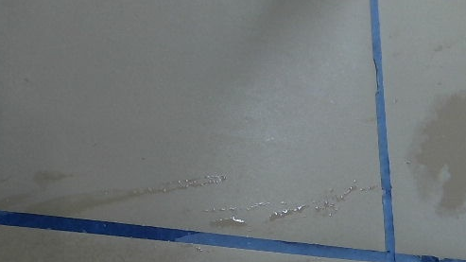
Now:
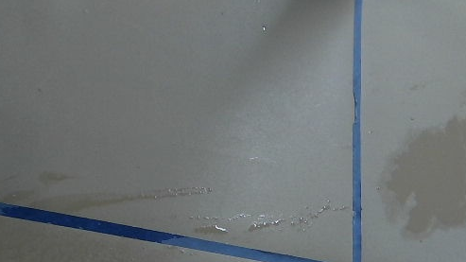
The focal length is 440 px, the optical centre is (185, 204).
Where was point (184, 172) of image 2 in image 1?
[194, 160]
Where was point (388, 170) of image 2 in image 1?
[417, 142]
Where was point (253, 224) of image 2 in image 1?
[274, 213]
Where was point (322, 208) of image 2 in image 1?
[349, 189]
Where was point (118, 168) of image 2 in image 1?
[121, 162]
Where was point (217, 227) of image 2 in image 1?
[235, 219]
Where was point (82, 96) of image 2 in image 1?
[75, 83]
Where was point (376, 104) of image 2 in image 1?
[399, 70]
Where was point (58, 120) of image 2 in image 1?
[49, 112]
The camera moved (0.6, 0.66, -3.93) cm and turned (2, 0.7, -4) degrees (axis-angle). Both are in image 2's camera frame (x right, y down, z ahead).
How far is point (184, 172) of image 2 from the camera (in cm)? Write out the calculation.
Match in image 1: (194, 160)
Lens distortion: small
Without the rotation = (194, 160) rotated by (-2, -0.7, 4) degrees = (191, 176)
Disparity in x = 191 - 184 = 7 px, too small to triangulate
Estimated depth ~ 39.9 cm
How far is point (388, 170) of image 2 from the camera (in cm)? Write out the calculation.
Match in image 1: (417, 142)
Lens distortion: small
Without the rotation = (417, 142) rotated by (-2, -0.7, 4) degrees = (413, 174)
Disparity in x = 413 - 388 = 25 px
Pixels from centre = 413 - 185 = 228 px
Depth = (focal length * move right - pixels from centre * move ahead) / disparity = (440 * 0.6 - 228 * (-3.93)) / 25 = (264 - (-896.04)) / 25 = 1160.04 / 25 = 46.4 cm
